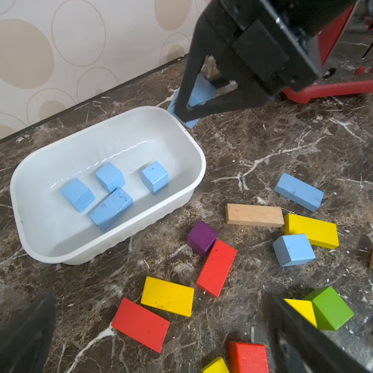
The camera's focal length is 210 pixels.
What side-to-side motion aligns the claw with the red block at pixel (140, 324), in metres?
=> Roughly 0.022 metres to the left for the red block at pixel (140, 324).
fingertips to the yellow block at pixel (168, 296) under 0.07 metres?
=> no
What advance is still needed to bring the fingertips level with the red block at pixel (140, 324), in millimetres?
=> Around 80 millimetres to go.
